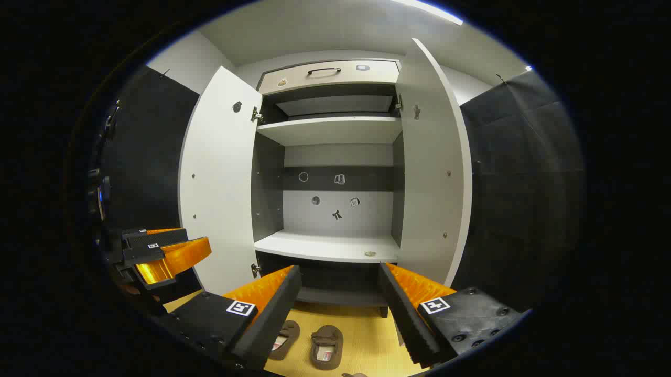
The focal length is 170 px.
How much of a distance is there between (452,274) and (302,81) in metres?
0.700

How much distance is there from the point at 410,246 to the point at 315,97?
25.31 inches

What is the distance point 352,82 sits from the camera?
43.7cm

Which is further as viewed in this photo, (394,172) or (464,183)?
(394,172)

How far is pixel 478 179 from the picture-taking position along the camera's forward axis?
2.658 ft

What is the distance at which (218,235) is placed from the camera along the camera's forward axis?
32.9cm

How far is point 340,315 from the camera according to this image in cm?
47.6

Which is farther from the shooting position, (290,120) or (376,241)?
(290,120)

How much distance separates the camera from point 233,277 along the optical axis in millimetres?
349

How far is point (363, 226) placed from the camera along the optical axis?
0.714 metres

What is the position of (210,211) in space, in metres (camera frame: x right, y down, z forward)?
(-0.296, 0.049, 0.313)

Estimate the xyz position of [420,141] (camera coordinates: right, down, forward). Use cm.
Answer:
(17.3, -11.9, 29.6)

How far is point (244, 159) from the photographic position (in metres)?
0.454

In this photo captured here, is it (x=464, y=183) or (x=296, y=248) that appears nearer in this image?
(x=464, y=183)

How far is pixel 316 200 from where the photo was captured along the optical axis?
29.22 inches

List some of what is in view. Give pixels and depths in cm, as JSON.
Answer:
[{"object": "drawer", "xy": [328, 73], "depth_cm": 44.3}]

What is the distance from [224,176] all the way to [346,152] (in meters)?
0.512

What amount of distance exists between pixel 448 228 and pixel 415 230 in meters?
0.131
